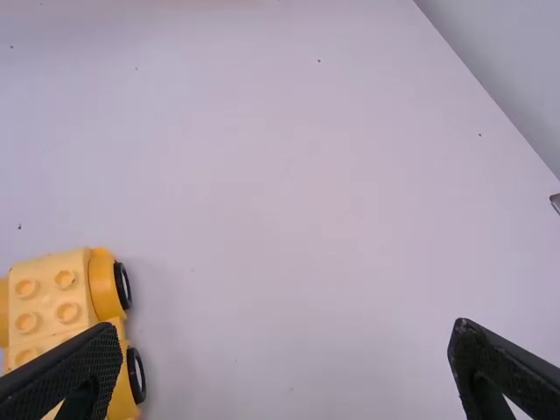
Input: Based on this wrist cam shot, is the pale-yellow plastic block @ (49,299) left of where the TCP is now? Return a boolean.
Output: True
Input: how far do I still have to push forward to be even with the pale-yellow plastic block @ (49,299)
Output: 5.4 cm
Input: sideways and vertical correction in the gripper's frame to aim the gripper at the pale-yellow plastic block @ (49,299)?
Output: Left 10.9 cm / down 3.2 cm
